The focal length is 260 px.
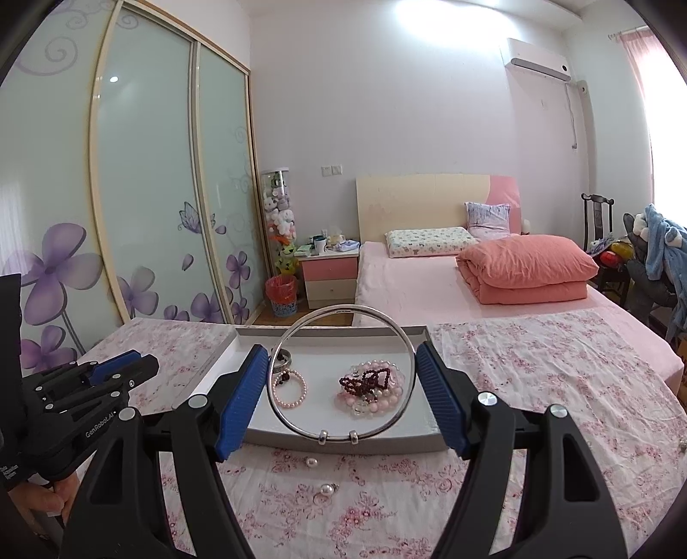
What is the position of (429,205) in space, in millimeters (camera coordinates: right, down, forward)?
(714, -608, 2059)

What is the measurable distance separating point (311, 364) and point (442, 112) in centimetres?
231.3

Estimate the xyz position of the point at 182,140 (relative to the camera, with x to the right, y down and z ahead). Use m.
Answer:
(-0.950, -0.818, 1.199)

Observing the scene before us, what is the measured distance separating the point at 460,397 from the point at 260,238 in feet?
7.806

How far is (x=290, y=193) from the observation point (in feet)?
7.284

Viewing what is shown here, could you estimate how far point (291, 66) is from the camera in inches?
71.09

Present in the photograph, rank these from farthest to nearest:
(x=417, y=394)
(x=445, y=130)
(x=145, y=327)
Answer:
(x=445, y=130) > (x=145, y=327) > (x=417, y=394)

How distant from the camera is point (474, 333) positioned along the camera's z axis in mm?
409

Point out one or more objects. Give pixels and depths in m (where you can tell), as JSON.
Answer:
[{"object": "pink pearl bracelet", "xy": [291, 390]}, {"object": "floral tablecloth", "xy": [536, 388], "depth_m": 0.259}, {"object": "large thin silver bangle", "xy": [283, 412]}]

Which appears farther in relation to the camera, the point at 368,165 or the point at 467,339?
the point at 368,165

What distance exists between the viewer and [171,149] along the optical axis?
112.3 cm

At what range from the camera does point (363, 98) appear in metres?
1.876

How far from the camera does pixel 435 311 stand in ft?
3.593

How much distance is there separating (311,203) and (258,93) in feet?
3.956

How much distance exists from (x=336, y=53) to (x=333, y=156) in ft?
3.397

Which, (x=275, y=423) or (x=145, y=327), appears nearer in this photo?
(x=275, y=423)

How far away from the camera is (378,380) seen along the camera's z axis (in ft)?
1.048

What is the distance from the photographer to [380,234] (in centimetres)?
217.3
